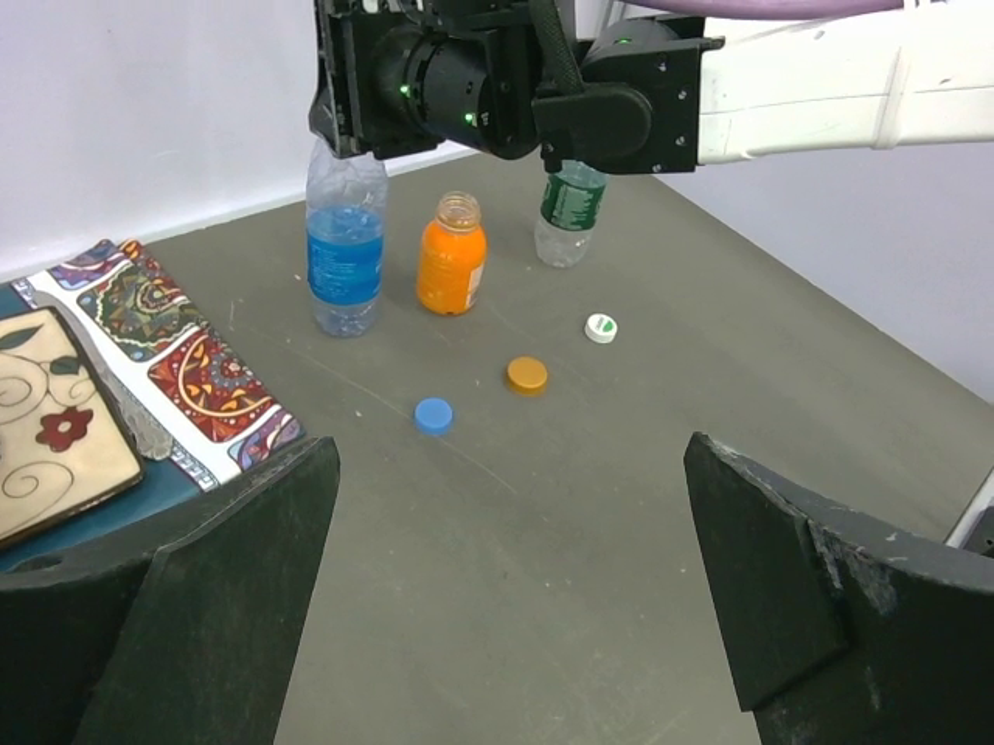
If this image loads line by line from the bottom up, which of the blue cap at (432, 415) or the short orange bottle at (454, 244) appears on screen first?
Answer: The blue cap
If you read the image row by row starting at the bottom edge, which of the short orange bottle at (454, 244) or the blue cap at (432, 415) comes up first?
Answer: The blue cap
